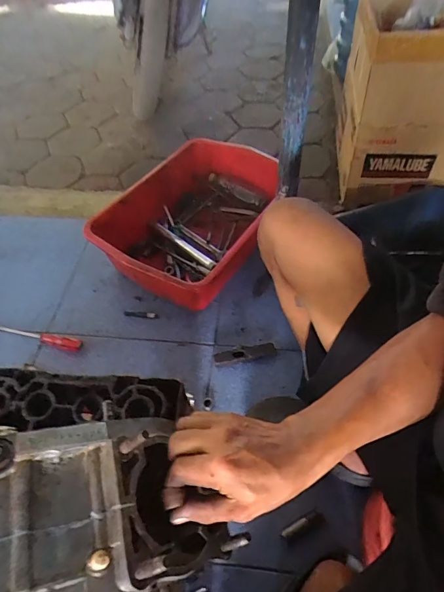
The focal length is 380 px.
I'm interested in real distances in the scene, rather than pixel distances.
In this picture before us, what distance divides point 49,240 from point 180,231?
0.375m

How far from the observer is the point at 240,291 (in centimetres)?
94.6

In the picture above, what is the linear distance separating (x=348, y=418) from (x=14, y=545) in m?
0.274

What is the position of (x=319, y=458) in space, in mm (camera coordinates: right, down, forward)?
(80, 134, 315)

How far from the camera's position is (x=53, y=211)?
3.851ft

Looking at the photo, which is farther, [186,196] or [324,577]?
[186,196]

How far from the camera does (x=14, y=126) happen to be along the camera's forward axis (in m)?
1.444

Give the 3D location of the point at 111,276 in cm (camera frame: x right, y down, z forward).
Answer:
(-28.3, -5.1, 97.9)

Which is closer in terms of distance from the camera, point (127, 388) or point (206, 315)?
point (127, 388)

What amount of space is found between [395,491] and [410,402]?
0.140 metres

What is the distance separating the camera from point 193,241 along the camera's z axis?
0.984m

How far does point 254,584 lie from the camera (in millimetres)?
596

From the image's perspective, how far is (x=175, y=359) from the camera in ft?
2.752

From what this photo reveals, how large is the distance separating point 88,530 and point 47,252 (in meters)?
0.883

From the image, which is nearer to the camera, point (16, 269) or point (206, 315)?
point (206, 315)

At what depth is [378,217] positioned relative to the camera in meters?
0.923

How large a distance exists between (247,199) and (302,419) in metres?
0.839

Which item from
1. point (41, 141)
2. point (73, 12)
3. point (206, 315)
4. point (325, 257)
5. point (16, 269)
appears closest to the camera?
point (325, 257)

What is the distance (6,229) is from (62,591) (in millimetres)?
1086

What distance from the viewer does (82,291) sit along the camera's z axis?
95.7cm

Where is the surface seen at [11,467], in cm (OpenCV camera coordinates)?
(-16.3, 13.3, 29.6)

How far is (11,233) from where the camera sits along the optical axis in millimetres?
1106

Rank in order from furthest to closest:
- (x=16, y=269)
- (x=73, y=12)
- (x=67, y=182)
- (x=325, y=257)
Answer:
1. (x=73, y=12)
2. (x=67, y=182)
3. (x=16, y=269)
4. (x=325, y=257)
